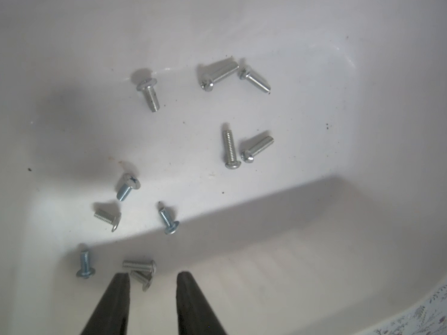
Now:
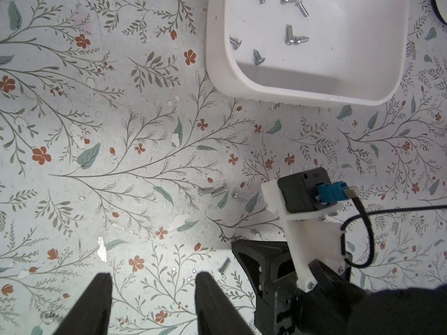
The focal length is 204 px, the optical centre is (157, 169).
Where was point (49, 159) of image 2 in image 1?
out of view
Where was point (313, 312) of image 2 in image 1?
out of view
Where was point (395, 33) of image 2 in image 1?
out of view
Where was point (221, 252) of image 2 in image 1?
out of view
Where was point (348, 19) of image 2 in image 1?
[369, 51]
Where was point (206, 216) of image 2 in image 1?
out of view
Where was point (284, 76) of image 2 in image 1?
[230, 219]
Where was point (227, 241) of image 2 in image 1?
out of view
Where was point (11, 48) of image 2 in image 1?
out of view
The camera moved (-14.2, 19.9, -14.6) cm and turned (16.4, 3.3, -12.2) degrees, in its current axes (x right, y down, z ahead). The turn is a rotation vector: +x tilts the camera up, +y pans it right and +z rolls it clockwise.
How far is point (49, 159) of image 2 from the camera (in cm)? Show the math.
Same point in image 1: out of view, so can't triangulate
Estimated depth ~ 22.2 cm
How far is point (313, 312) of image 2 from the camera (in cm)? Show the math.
Same point in image 1: out of view, so can't triangulate
Estimated depth ~ 16.8 cm
